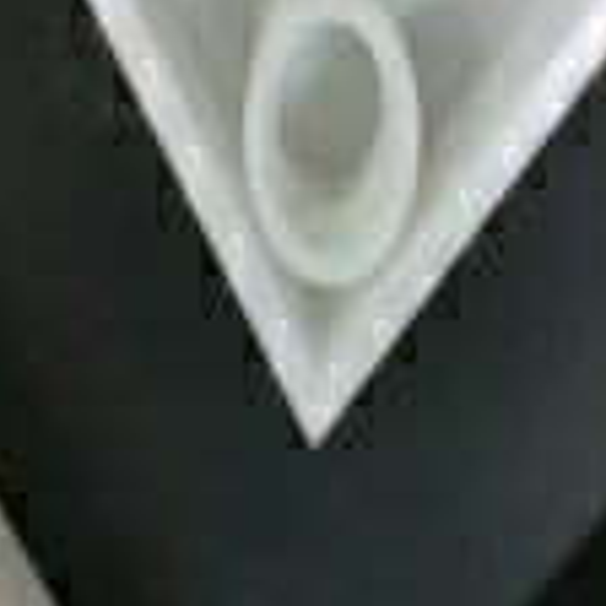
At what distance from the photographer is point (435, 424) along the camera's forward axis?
7.72 inches

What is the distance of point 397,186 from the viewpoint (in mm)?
157

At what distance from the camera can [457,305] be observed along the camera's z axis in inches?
7.52

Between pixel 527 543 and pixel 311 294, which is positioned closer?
pixel 311 294

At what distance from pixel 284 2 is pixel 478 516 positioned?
0.08m

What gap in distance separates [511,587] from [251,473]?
64 mm

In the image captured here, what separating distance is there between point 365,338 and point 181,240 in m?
0.05

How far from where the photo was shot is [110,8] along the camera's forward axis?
0.15 metres

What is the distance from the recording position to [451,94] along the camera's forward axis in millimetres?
180

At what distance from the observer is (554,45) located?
0.513 feet

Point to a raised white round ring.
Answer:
(327,116)

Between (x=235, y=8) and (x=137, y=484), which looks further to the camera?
(x=137, y=484)

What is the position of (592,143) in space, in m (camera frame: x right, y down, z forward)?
(0.063, -0.020, 0.184)

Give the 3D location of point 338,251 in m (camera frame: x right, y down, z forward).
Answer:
(0.007, -0.005, 0.160)

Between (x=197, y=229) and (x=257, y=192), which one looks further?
(x=197, y=229)

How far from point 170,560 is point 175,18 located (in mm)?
73

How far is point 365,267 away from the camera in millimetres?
159

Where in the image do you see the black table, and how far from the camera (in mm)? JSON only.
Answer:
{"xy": [376, 592], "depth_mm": 204}

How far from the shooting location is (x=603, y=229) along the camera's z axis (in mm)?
188
